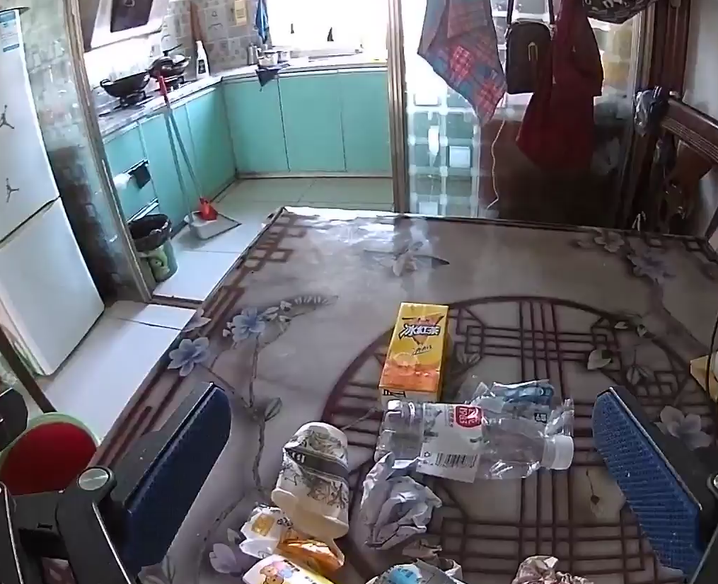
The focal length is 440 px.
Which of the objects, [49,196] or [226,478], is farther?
[49,196]

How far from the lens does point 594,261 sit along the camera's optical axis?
59.8 cm

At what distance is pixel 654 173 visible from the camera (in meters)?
0.86

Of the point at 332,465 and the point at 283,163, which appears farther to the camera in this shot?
the point at 283,163

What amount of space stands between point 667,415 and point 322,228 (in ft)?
1.95

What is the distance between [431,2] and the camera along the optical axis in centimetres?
88.9

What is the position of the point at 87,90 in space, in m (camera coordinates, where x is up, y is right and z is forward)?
(0.759, -1.103, 1.348)

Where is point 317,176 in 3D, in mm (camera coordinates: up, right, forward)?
(769, -284, 2862)

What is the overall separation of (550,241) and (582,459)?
401 mm

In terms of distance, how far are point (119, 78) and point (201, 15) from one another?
1.03 metres

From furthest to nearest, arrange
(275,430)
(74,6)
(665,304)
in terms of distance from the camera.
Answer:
(74,6) > (665,304) > (275,430)

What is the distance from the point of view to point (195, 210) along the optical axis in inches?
94.92

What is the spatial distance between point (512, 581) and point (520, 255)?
47.4 cm

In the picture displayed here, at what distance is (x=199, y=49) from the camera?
100.33 inches

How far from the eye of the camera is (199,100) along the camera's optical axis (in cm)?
238.4

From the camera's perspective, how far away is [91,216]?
1.72 metres

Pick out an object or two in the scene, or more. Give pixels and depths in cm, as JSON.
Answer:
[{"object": "table", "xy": [547, 251], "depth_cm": 63.0}]

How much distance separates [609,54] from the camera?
903 millimetres
